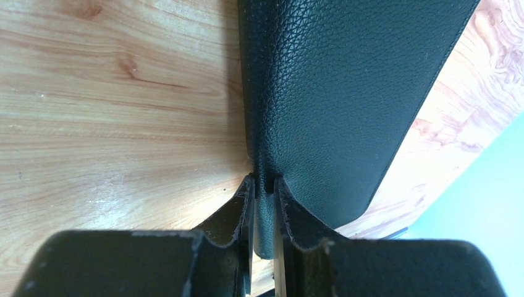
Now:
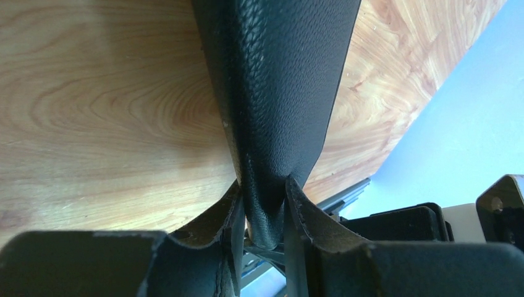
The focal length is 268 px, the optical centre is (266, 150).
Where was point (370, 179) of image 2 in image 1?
[407, 228]
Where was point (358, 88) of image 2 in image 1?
hidden
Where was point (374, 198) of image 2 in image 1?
hidden
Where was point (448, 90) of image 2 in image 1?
[500, 147]
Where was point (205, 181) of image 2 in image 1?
hidden
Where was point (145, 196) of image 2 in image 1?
hidden
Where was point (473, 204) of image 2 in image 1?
out of view
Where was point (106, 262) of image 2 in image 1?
on the gripper
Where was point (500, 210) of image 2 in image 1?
out of view
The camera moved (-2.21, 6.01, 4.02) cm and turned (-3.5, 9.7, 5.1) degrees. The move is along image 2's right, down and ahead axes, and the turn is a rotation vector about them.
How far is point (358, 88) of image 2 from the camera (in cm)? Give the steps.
Match in image 1: hidden, so can't triangulate
Estimated depth: about 26.6 cm
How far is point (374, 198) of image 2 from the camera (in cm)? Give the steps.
Match in image 1: hidden, so can't triangulate
Estimated depth: about 79.8 cm
